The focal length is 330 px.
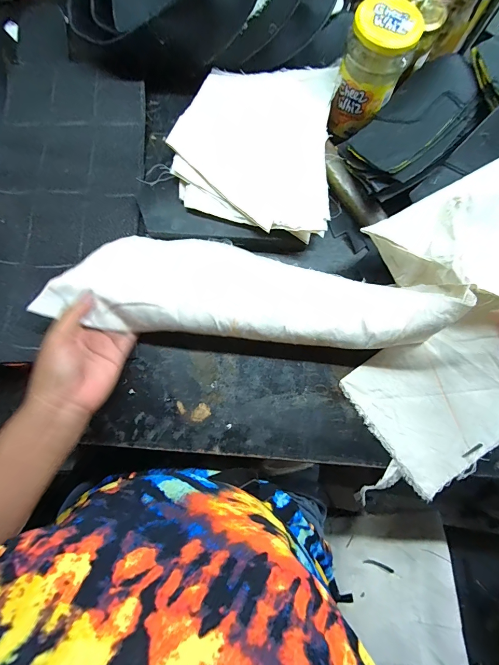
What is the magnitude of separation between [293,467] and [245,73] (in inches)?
20.59

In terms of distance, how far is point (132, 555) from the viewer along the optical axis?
0.748 ft

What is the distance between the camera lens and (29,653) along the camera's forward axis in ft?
0.54

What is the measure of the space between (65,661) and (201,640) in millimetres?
67

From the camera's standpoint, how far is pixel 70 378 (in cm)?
30.8

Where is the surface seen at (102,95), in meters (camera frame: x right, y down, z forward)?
(-0.201, -0.325, 0.456)

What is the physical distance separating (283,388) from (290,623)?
22.1 centimetres

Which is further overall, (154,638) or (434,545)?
(434,545)

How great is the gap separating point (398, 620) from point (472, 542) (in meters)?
0.20

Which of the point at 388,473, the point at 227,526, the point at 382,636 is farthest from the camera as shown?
the point at 382,636

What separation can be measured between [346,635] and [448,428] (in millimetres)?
254

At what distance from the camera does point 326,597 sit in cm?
22.3

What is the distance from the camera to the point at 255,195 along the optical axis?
405mm

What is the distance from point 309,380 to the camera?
0.39 metres

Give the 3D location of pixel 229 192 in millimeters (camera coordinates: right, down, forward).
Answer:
(-24, -169, 402)

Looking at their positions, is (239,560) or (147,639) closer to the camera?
(147,639)

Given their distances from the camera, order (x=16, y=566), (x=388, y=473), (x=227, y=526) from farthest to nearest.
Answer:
(x=388, y=473) → (x=227, y=526) → (x=16, y=566)

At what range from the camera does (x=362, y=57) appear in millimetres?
371

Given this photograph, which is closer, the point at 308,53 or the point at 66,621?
the point at 66,621

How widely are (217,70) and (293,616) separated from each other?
22.75 inches

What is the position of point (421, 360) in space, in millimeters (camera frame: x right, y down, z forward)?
(206, 34, 398)

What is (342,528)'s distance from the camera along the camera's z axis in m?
0.55

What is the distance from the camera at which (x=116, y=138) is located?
44.8 cm
